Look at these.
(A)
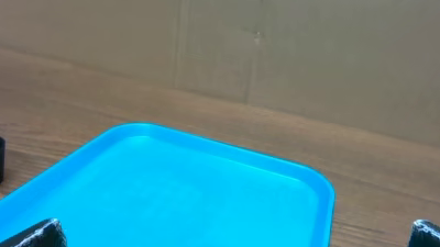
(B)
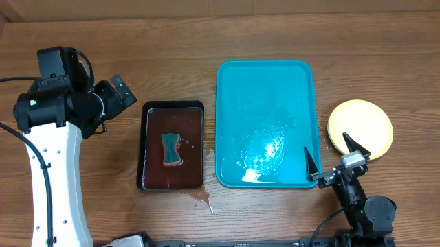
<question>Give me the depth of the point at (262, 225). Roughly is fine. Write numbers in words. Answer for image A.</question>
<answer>Thirty-seven centimetres</answer>
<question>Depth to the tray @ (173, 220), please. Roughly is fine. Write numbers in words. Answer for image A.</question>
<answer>Thirty-seven centimetres</answer>
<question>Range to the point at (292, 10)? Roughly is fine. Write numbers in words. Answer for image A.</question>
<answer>Fifty-six centimetres</answer>
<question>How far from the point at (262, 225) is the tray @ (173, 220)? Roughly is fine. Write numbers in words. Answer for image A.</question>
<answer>Nine centimetres</answer>
